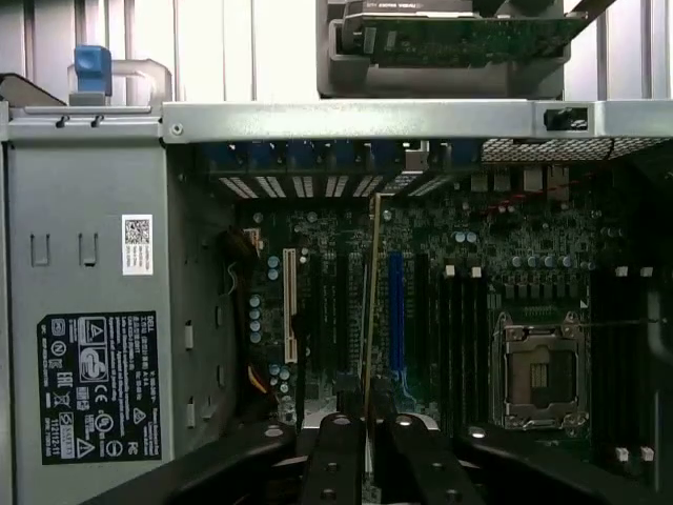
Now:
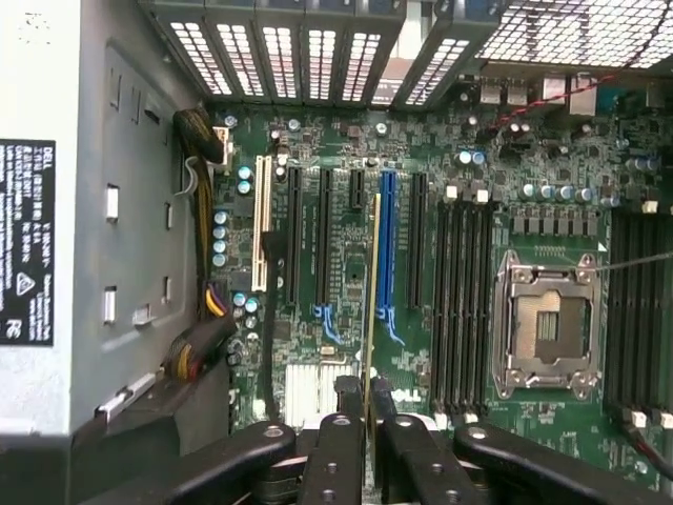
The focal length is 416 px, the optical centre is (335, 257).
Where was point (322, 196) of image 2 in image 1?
[339, 276]
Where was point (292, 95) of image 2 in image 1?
[310, 195]
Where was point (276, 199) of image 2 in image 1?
[300, 281]
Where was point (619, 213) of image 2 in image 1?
[597, 274]
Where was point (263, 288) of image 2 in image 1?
[294, 360]
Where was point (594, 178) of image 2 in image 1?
[573, 245]
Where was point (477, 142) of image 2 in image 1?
[471, 221]
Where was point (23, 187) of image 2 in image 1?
[134, 346]
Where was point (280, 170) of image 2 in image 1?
[303, 259]
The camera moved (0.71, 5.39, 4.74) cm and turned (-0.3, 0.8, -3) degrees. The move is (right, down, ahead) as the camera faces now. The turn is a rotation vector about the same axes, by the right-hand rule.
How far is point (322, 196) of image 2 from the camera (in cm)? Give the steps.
Match in image 1: (339, 276)
Lens distortion: small
Corrected for the turn = (339, 276) rotated by (0.3, -0.8, 3) degrees = (332, 274)
Parallax in y = 274 - 196 = 78 px
Pixels from centre = 274 - 257 = 17 px
Depth = (focal length * move down - pixels from centre * move ahead) / parallax = (416 * 5.39 - 17 * 4.74) / 78 = (2242.24 - 80.58) / 78 = 2161.66 / 78 = 27.7 cm
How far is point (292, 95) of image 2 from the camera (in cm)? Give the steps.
Match in image 1: (310, 195)
Lens distortion: small
Corrected for the turn = (310, 195) rotated by (0.3, -0.8, 3) degrees = (307, 191)
Parallax in y = 191 - 95 = 96 px
Pixels from centre = 191 - 257 = -66 px
Depth = (focal length * move down - pixels from centre * move ahead) / parallax = (416 * 5.39 - (-66) * 4.74) / 96 = (2242.24 - (-312.84)) / 96 = 2555.08 / 96 = 26.6 cm
